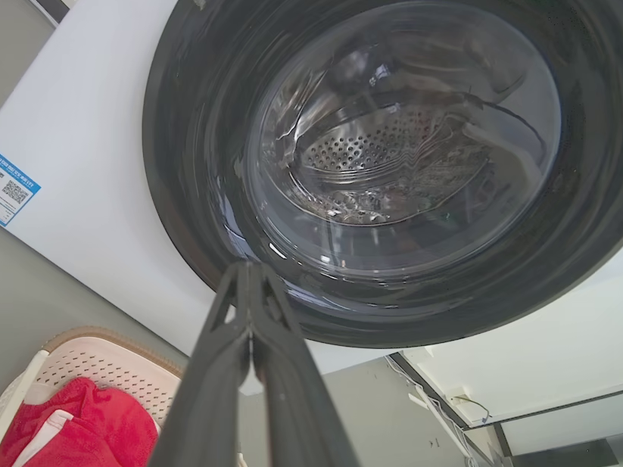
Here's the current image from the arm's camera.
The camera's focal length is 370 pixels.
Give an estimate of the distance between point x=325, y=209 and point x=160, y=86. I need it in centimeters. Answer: 24.0 centimeters
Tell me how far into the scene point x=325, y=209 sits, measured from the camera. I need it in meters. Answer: 0.460 meters
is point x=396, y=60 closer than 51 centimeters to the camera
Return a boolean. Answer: true
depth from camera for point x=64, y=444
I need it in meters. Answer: 0.346 meters
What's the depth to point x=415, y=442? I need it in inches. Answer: 48.8 inches
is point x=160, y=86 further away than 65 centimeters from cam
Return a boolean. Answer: false
